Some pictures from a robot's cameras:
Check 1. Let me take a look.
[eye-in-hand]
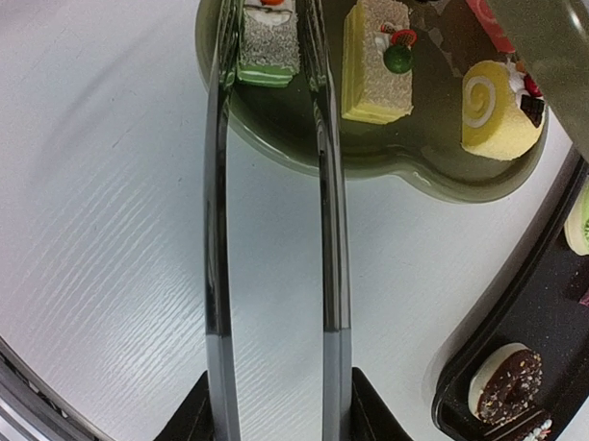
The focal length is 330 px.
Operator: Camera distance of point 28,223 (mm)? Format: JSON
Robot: {"result_mm": 152}
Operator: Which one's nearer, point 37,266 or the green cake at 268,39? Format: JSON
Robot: {"result": "green cake at 268,39"}
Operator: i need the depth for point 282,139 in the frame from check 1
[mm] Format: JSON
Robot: {"result_mm": 168}
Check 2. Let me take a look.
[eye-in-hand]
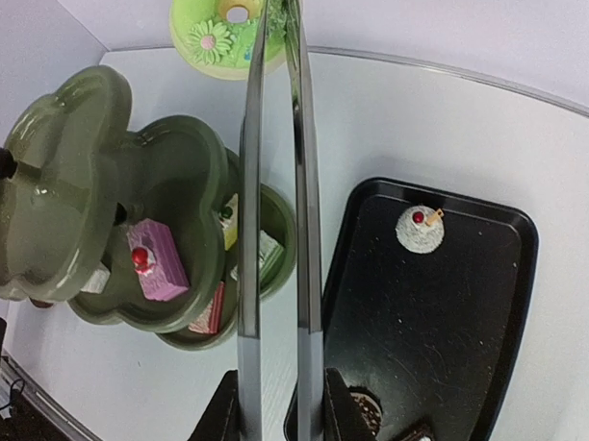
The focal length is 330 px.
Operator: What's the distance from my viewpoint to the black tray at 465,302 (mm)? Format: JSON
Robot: {"result_mm": 346}
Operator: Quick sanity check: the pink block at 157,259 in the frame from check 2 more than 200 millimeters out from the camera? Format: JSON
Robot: {"result": true}
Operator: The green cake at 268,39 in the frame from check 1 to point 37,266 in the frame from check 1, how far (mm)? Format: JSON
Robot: {"result_mm": 179}
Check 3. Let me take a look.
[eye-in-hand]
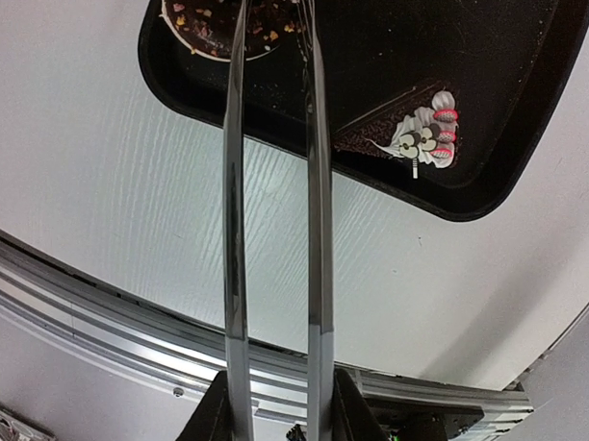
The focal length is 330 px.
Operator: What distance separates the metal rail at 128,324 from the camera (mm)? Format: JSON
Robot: {"result_mm": 261}
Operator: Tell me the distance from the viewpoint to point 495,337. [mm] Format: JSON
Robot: {"result_mm": 289}
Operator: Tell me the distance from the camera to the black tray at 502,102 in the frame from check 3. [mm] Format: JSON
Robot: {"result_mm": 181}
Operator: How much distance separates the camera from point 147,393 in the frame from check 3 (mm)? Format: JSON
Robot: {"result_mm": 312}
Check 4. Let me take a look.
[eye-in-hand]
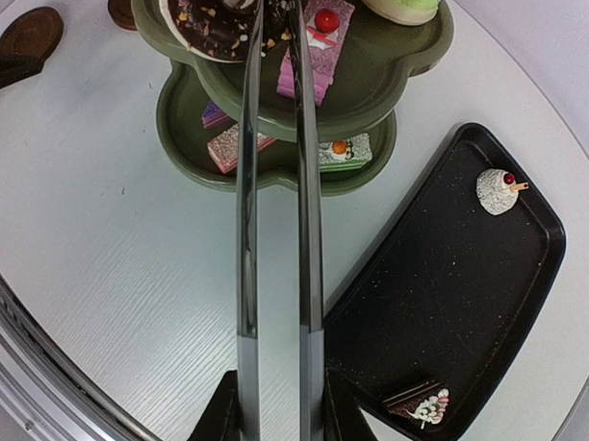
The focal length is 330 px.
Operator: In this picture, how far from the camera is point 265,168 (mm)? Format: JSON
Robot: {"result_mm": 313}
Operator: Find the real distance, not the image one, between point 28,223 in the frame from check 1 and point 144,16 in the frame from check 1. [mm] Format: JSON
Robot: {"result_mm": 140}
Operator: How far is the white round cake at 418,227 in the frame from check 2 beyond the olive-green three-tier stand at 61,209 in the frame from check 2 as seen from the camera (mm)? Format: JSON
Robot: {"result_mm": 157}
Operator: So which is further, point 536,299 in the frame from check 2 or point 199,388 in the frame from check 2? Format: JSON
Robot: {"result": "point 199,388 in the frame from check 2"}
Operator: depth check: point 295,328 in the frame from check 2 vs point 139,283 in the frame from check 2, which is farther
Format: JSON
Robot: {"result": "point 295,328 in the frame from check 2"}
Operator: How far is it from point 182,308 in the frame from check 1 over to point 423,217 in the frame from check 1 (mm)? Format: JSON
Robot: {"result_mm": 153}
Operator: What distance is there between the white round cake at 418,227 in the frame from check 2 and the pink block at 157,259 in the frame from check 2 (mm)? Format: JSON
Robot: {"result_mm": 268}
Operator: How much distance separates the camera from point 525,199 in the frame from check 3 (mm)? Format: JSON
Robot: {"result_mm": 215}
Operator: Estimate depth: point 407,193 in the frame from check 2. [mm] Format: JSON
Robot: {"result_mm": 376}
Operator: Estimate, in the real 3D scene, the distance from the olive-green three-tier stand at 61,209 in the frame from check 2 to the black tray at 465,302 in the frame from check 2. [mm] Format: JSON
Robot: {"result_mm": 408}
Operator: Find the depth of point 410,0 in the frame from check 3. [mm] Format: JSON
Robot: {"result_mm": 154}
